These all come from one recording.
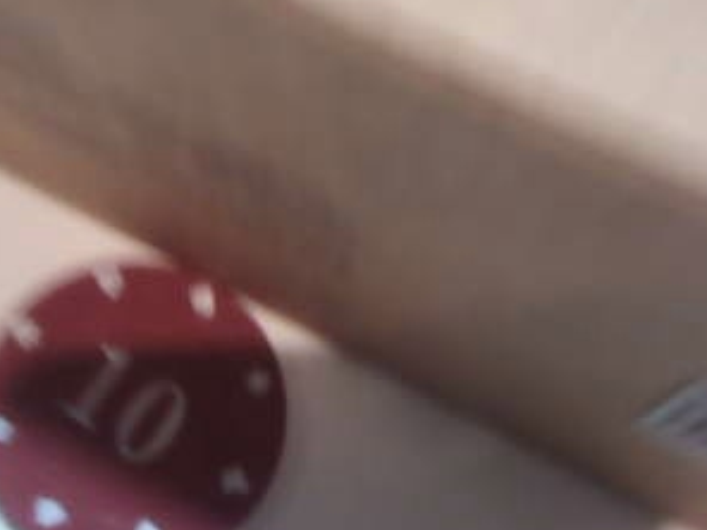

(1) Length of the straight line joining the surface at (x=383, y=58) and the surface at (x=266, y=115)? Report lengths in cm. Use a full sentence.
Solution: The direct distance between the surface at (x=383, y=58) and the surface at (x=266, y=115) works out to 1.7 centimetres.
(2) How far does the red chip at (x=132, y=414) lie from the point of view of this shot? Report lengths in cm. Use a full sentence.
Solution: The estimated depth of the red chip at (x=132, y=414) from the camera is 12.9 centimetres.
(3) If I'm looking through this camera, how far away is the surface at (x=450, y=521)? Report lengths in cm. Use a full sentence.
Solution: The picture puts the surface at (x=450, y=521) at a depth of 12.9 centimetres.
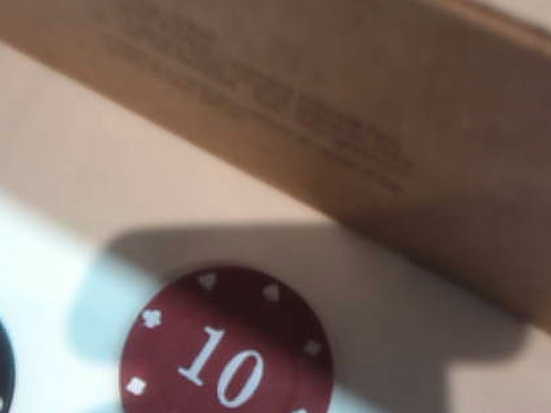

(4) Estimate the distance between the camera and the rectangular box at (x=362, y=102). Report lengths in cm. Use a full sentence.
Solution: The camera is separated from the rectangular box at (x=362, y=102) by 7.2 centimetres.
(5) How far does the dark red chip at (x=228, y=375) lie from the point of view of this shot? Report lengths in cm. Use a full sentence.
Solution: The dark red chip at (x=228, y=375) has a depth from the camera of 10.6 centimetres.
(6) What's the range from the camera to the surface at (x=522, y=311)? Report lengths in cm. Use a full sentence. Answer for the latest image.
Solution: Relative to the camera, the surface at (x=522, y=311) sits at a depth of 10.5 centimetres.
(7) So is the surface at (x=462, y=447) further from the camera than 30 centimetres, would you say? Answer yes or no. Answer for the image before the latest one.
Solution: No
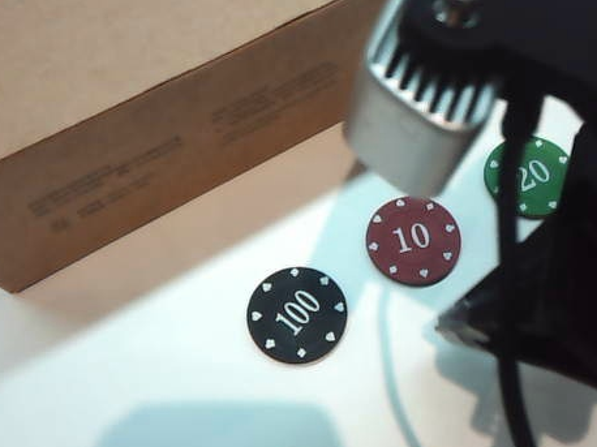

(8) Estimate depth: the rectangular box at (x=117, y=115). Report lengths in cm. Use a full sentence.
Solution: Measured from the camera, the rectangular box at (x=117, y=115) is 19.3 centimetres away.
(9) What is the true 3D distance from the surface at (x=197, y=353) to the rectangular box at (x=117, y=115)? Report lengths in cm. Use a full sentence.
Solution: In the real scene, the surface at (x=197, y=353) and the rectangular box at (x=117, y=115) are separated by 8.9 centimetres, point to point.
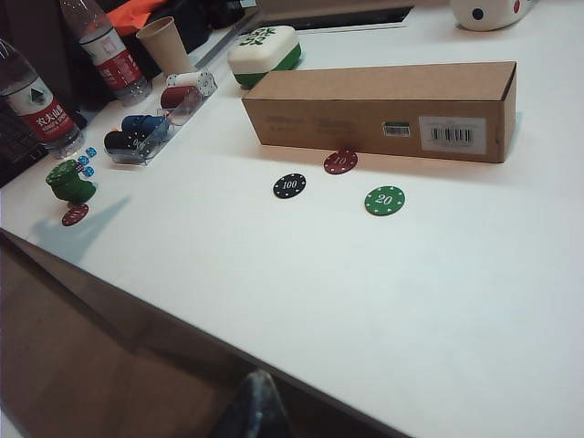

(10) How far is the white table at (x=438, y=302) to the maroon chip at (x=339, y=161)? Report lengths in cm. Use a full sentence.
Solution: The actual distance between the white table at (x=438, y=302) and the maroon chip at (x=339, y=161) is close to 20.5 centimetres.
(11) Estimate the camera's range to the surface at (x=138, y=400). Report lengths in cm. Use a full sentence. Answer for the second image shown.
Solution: In camera coordinates, the surface at (x=138, y=400) has a depth of 10.5 centimetres.
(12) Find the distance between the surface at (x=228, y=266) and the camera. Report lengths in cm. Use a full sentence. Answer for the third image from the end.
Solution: Looking through the camera, the surface at (x=228, y=266) is about 11.2 centimetres away.
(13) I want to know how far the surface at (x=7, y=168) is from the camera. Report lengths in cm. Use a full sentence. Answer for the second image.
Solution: Looking through the camera, the surface at (x=7, y=168) is about 11.8 centimetres away.
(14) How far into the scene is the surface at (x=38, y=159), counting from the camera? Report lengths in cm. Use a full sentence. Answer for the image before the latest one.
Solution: From where the picture was taken, the surface at (x=38, y=159) is about 19.0 centimetres away.
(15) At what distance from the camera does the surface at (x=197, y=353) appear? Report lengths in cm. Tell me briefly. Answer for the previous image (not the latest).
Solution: The surface at (x=197, y=353) sits 22.2 centimetres from the camera.
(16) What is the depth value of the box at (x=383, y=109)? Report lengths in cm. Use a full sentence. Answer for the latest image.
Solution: From the look of it, the box at (x=383, y=109) is 40.9 centimetres from the camera.
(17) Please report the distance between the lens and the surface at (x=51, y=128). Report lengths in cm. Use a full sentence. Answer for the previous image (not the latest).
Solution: In camera coordinates, the surface at (x=51, y=128) has a depth of 18.7 centimetres.
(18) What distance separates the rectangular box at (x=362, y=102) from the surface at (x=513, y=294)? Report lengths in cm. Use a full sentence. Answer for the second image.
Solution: Measured in 3D, the distance from the rectangular box at (x=362, y=102) to the surface at (x=513, y=294) is 4.8 centimetres.
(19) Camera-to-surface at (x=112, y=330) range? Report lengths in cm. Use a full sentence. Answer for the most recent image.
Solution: Measured from the camera, the surface at (x=112, y=330) is 133.9 centimetres away.
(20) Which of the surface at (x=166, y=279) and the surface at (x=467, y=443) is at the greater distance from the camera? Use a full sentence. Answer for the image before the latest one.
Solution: As for the surface at (x=166, y=279) and the surface at (x=467, y=443), the farther away is the surface at (x=166, y=279).
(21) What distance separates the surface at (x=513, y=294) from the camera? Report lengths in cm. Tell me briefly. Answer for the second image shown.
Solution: The surface at (x=513, y=294) is at a depth of 10.1 centimetres.
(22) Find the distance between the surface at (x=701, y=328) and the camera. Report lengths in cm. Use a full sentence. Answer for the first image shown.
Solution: The surface at (x=701, y=328) lies at roughly 8.5 centimetres from the camera.
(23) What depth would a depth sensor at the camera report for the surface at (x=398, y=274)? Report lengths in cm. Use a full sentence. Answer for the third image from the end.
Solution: The camera is separated from the surface at (x=398, y=274) by 11.2 centimetres.
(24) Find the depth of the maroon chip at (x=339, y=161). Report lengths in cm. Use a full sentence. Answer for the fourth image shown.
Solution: The range from the camera to the maroon chip at (x=339, y=161) is 46.2 centimetres.
